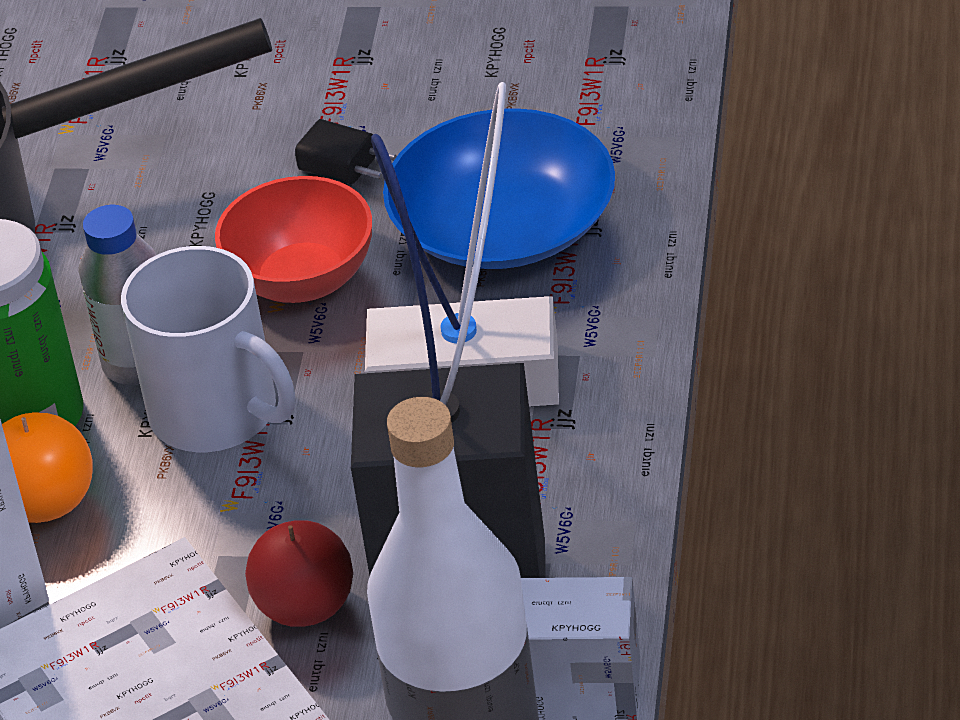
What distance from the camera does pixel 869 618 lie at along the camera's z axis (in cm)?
299.9

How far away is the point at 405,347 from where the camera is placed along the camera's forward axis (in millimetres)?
2003

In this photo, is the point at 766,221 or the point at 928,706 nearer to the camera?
the point at 928,706

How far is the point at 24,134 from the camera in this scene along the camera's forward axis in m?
2.122

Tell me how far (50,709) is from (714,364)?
1472 millimetres

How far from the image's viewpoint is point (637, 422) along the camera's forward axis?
1998mm

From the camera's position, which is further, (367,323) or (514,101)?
(514,101)

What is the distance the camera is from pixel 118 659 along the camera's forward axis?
6.193ft

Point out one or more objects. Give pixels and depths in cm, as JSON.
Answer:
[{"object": "bowl", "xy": [529, 192], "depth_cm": 215.1}, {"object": "mug", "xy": [209, 365], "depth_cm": 196.8}]

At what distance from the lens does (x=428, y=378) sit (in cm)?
183.3

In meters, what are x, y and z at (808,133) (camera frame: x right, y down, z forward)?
(0.338, -0.233, 3.484)

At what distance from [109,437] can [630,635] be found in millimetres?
396

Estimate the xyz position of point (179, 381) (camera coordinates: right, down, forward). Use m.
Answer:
(-0.175, 0.013, 1.975)

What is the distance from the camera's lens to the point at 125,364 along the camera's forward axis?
6.728 ft

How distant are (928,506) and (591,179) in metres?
1.045

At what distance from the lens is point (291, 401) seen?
1.971 metres

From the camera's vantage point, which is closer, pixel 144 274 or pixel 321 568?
pixel 321 568

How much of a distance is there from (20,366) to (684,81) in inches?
20.00
